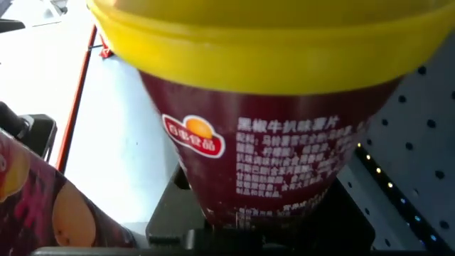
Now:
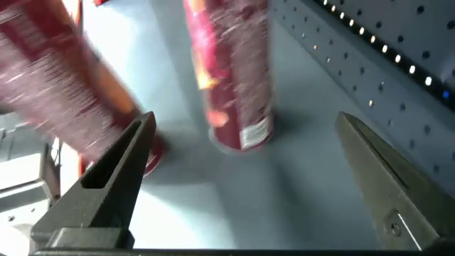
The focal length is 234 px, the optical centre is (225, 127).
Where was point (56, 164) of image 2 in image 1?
hidden
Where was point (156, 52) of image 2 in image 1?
[150, 125]
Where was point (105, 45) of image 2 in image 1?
[101, 105]
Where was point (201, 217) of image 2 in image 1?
out of view
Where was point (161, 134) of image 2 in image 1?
[133, 237]
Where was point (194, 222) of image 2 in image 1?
out of view
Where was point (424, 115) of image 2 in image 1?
out of view
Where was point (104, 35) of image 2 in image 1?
[103, 93]
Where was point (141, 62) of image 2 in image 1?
[132, 135]
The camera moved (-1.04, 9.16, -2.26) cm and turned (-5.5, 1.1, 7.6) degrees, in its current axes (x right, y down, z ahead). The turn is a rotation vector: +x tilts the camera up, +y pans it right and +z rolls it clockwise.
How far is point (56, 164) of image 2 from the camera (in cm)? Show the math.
Same point in image 1: hidden, so can't triangulate
Depth by eye ≈ 43.2 cm
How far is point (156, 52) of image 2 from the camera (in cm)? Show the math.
Same point in image 1: (150, 125)
Lens distortion: small
With the camera's turn undone = (150, 125) rotated by (5.5, -1.1, -7.6) degrees = (144, 113)
Parallax in y = 113 - 52 = 61 px
Pixels from centre = 113 - 127 = -14 px
Depth = (focal length × move down - pixels from centre × move ahead) / parallax = (234 × 9.16 - (-14) × (-2.26)) / 61 = (2143.44 - 31.64) / 61 = 2111.8 / 61 = 34.6 cm
